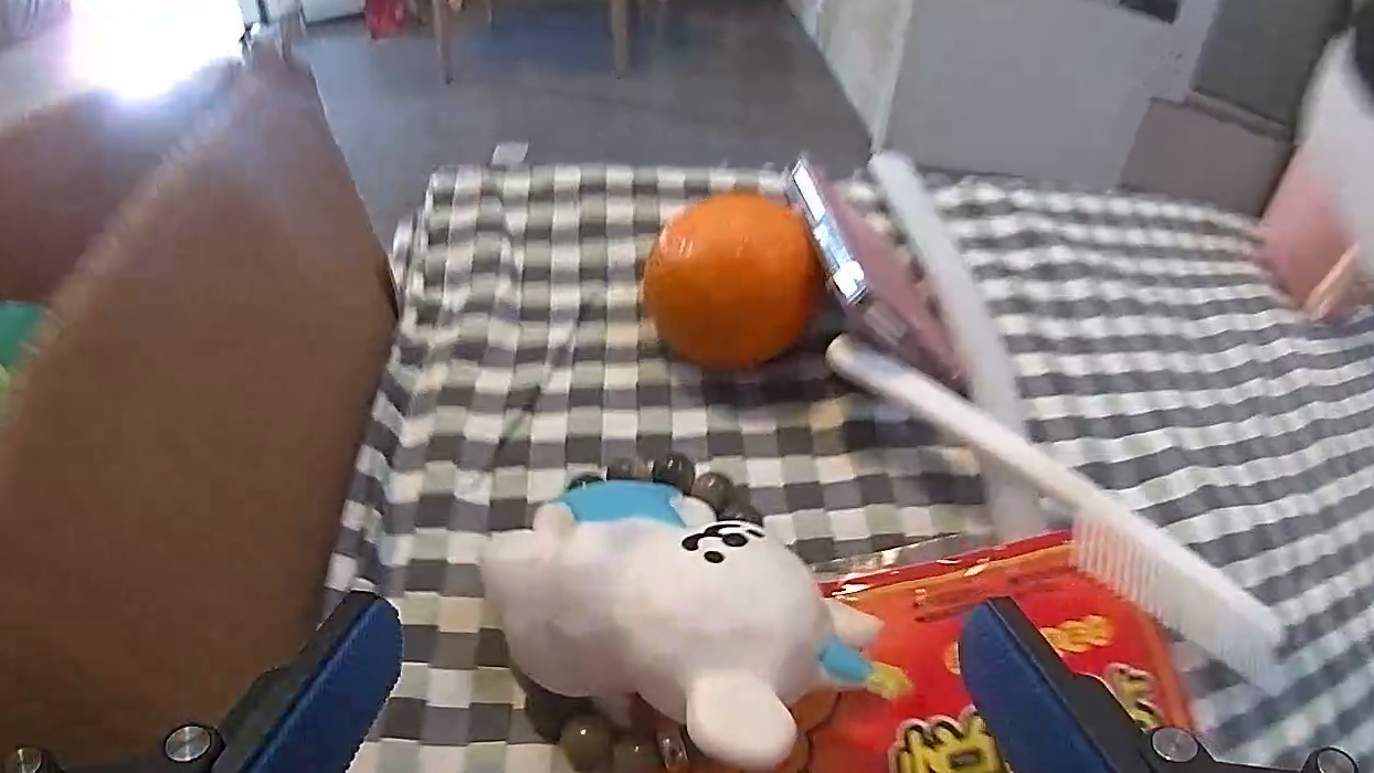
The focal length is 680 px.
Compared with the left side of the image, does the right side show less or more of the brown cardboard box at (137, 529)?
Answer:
less
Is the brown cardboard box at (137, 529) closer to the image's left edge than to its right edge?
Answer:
yes
